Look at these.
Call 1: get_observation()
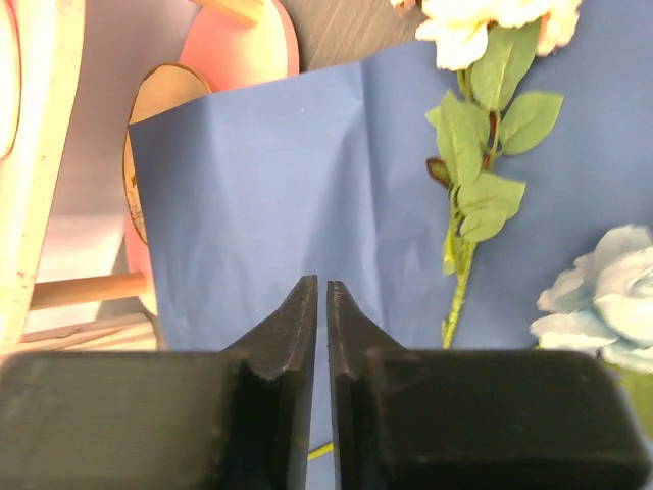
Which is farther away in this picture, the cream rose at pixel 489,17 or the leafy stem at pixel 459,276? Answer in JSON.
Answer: {"value": "leafy stem"}
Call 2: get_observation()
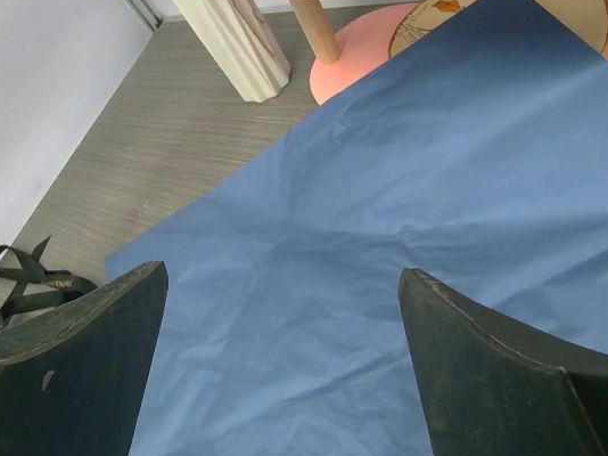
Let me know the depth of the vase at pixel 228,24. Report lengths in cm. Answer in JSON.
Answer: {"value_cm": 50.7}
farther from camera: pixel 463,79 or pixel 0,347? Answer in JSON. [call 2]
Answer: {"value": "pixel 463,79"}
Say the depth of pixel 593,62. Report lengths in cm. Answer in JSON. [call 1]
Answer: {"value_cm": 21.4}
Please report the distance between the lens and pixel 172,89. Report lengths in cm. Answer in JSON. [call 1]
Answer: {"value_cm": 39.0}
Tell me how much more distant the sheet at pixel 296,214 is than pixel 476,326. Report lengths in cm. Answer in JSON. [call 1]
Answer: {"value_cm": 8.3}
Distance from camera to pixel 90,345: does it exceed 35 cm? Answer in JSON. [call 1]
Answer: {"value": true}
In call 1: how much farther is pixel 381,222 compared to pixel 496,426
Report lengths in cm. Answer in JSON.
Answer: {"value_cm": 27.6}
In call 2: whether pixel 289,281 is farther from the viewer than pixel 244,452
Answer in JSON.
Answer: {"value": true}
